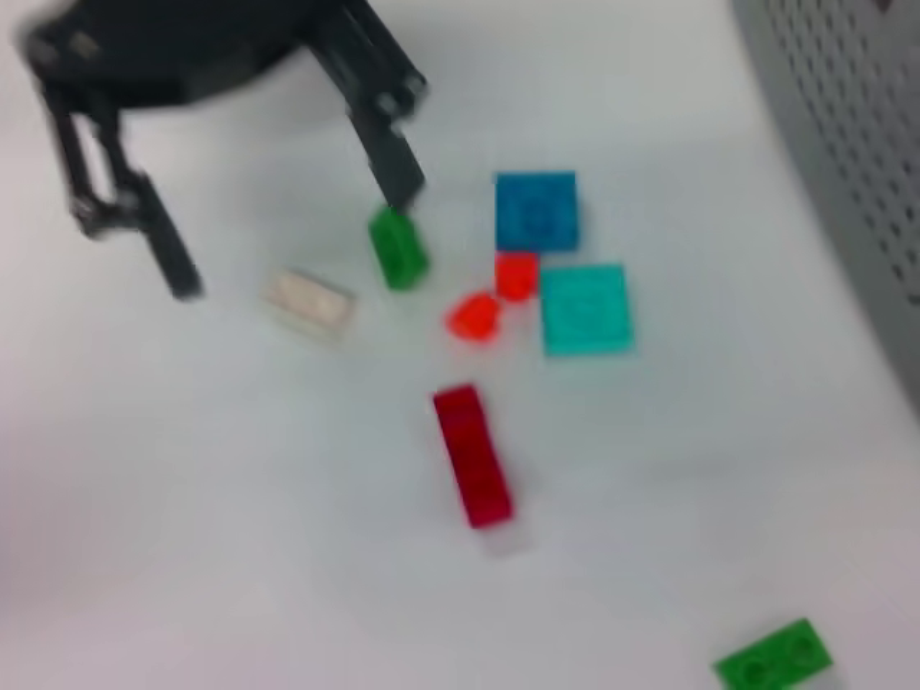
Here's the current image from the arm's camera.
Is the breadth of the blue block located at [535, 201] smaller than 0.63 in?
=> No
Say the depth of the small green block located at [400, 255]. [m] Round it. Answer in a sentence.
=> The small green block located at [400, 255] appears at a camera distance of 0.33 m.
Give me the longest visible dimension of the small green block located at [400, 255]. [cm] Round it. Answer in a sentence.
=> End to end, the small green block located at [400, 255] spans about 3 cm.
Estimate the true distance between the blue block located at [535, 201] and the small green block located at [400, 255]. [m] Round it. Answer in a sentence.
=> In the real scene, the blue block located at [535, 201] and the small green block located at [400, 255] are separated by 0.06 m, point to point.
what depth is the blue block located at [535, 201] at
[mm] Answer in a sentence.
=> The depth of the blue block located at [535, 201] is 339 mm.
